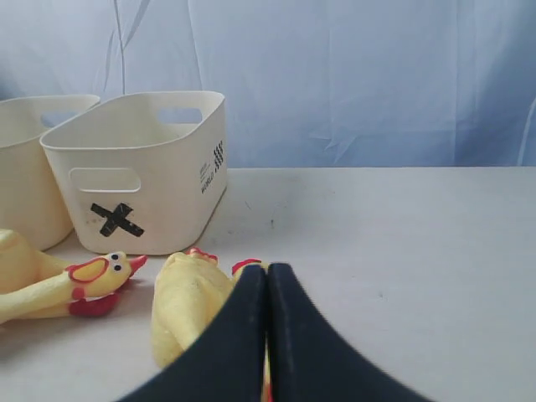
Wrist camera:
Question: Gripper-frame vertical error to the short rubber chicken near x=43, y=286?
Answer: The gripper should go 15.4 cm down.

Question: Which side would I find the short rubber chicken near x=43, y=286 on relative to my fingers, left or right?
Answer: Left, I think.

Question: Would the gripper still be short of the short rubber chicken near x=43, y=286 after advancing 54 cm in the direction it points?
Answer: No.

